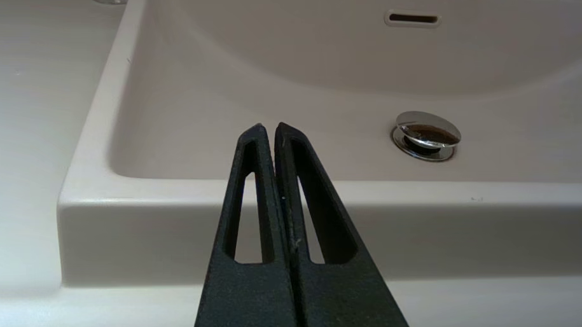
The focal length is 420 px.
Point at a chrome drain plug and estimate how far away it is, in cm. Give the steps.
Pixel: (427, 137)
Edge pixels: (396, 125), (455, 147)
Size in the image = √((455 - 396)² + (147 - 125)²) = 63 px
True size ≈ 5.9 cm
Distance from the camera = focal length × true size / size in the image = 420 × 5.9 / 63 = 39.3 cm
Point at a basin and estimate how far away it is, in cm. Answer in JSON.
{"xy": [254, 45], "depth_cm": 45.5}
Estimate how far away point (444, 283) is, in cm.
21.2
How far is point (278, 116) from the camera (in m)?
0.426
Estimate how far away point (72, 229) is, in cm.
17.3
